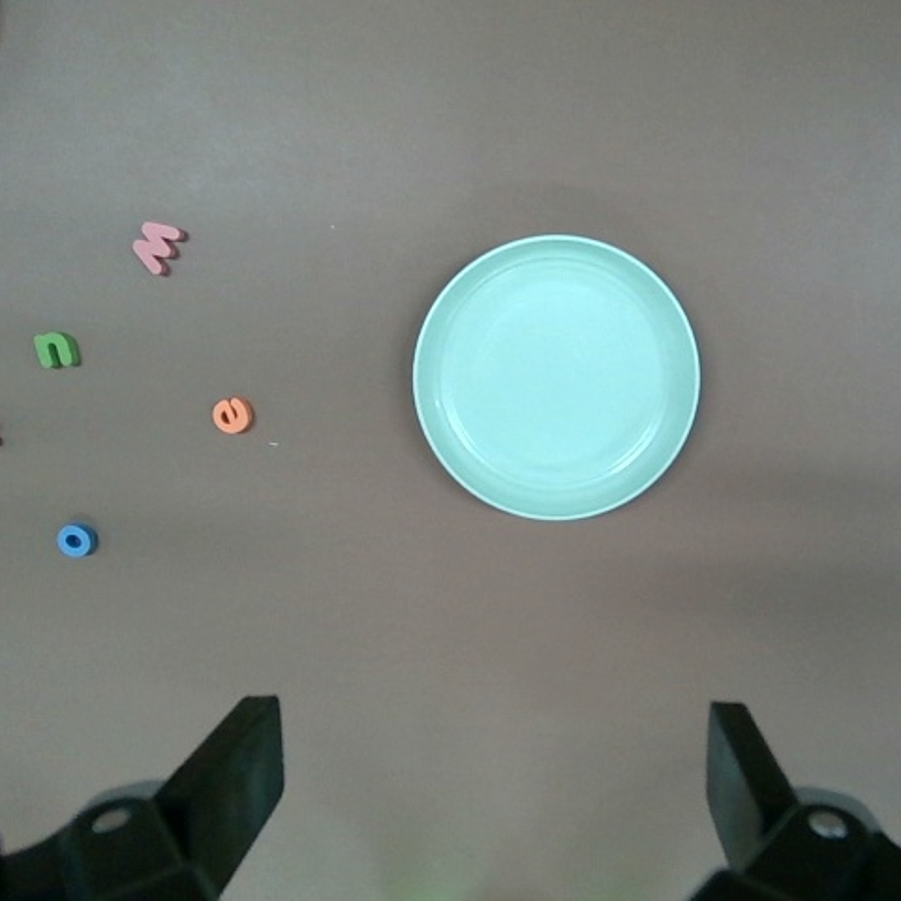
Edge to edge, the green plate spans 199 millimetres.
